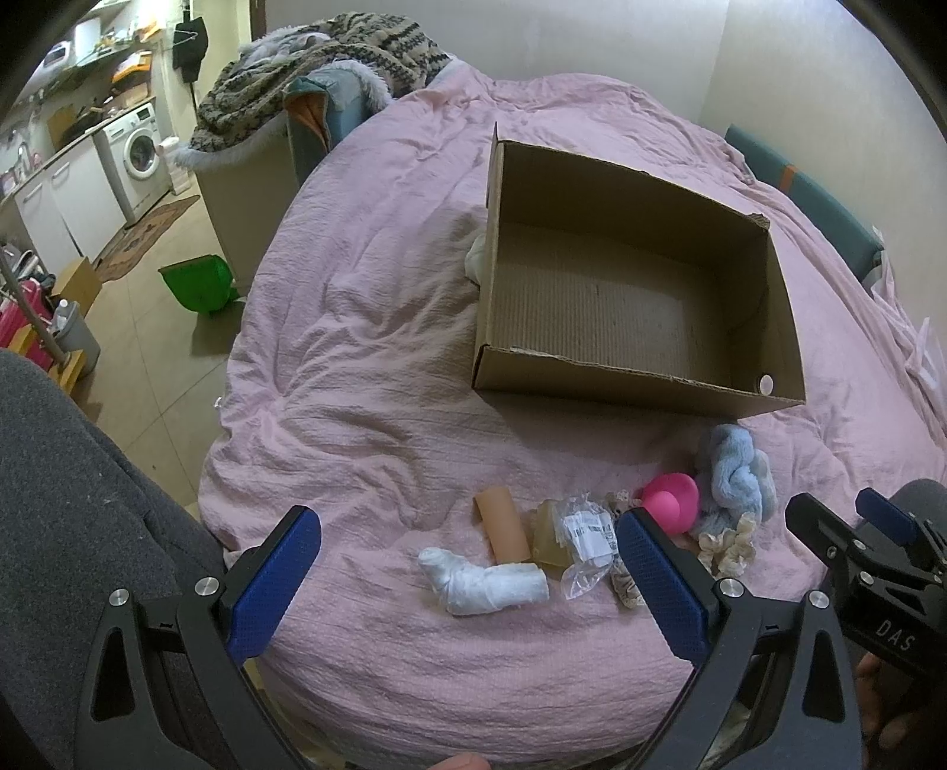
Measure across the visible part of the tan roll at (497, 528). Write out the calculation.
Real span ≈ 2.5 cm
Edges: (484, 533), (521, 520)
Span in pixels = sqrt((521 - 484)^2 + (533 - 520)^2) = 39 px
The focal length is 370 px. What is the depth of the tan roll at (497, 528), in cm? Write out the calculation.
Distance from the camera = focal length * real span / span in pixels = 370 * 2.5 / 39 = 23.7 cm
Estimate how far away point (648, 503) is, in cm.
21.8
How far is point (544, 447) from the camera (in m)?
0.259
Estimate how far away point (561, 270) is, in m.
0.327
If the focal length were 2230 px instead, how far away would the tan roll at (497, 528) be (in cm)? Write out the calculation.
Distance from the camera = focal length * real span / span in pixels = 2230 * 2.5 / 39 = 142.9 cm
